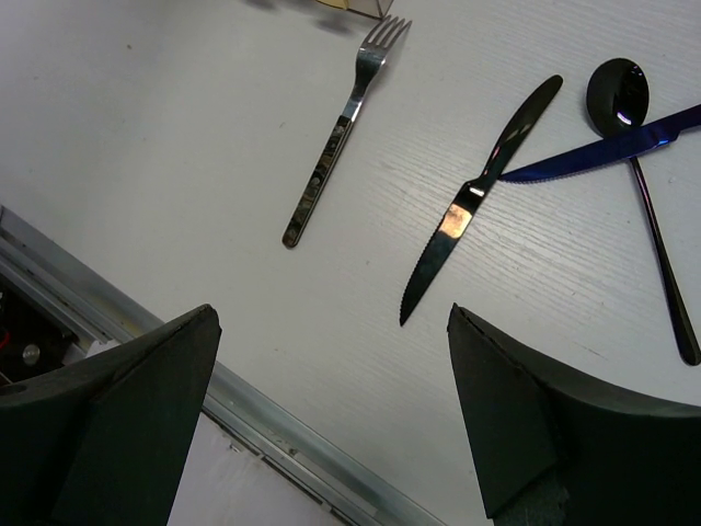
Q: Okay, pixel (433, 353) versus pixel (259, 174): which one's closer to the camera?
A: pixel (433, 353)
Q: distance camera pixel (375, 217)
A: 34.1 cm
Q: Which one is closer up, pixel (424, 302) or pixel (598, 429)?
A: pixel (598, 429)
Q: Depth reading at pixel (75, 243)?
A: 41.7 cm
